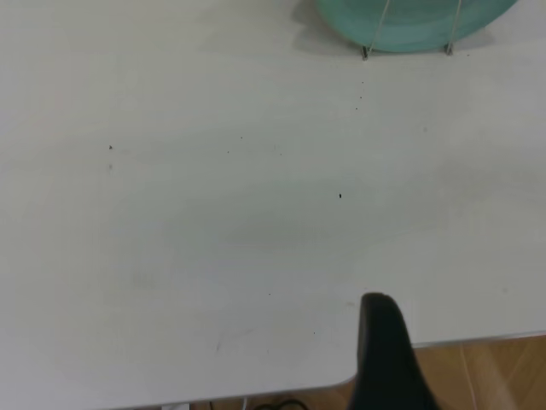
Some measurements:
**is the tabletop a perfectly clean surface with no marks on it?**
no, it has small dark specks

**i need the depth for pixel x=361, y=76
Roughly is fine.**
That's 52cm.

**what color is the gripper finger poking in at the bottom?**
black

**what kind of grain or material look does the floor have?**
wood

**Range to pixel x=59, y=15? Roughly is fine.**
The camera is 55cm from pixel x=59, y=15.

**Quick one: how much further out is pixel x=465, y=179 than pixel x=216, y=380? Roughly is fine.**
Pixel x=465, y=179 is 7cm farther back.

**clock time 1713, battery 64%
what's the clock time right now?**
the clock time is 1713.

